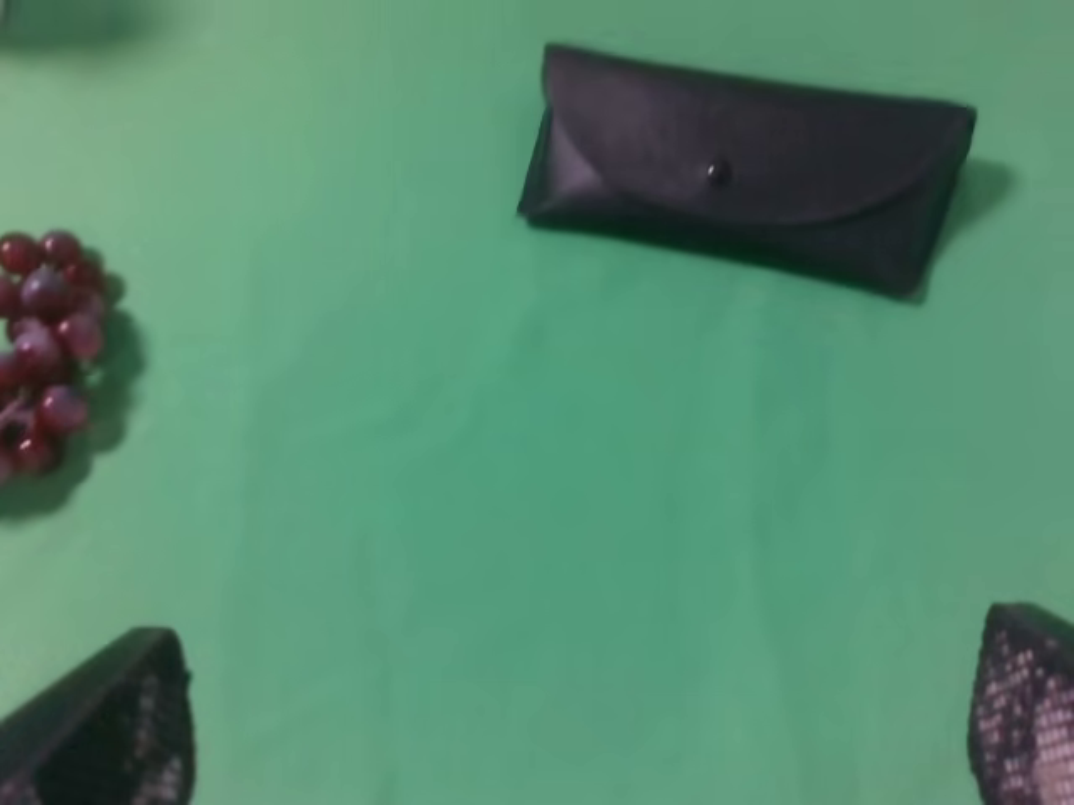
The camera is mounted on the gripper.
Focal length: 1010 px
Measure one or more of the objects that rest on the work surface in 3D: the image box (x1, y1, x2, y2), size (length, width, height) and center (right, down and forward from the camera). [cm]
- black leather glasses case: [519, 45, 975, 297]; [16.2, 6.1, 3.9]; [7.7, -9.0, 40.1] cm

